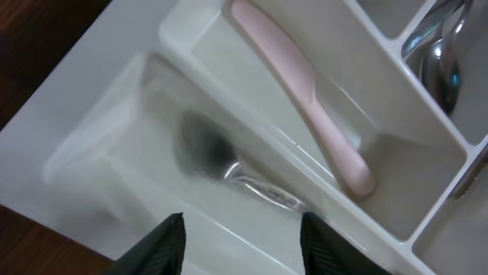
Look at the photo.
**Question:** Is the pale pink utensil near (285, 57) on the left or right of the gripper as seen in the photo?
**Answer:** right

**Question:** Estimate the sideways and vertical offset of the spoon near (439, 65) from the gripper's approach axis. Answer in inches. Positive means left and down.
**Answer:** -6.1, -1.5

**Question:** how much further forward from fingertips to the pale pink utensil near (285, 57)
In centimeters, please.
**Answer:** 10.6

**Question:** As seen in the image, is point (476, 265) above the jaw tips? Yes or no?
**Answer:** No.

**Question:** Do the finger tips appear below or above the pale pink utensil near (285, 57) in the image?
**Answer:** Below.

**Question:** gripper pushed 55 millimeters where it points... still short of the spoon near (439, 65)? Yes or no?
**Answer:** Yes.

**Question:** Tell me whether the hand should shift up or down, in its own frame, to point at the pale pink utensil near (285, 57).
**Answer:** up

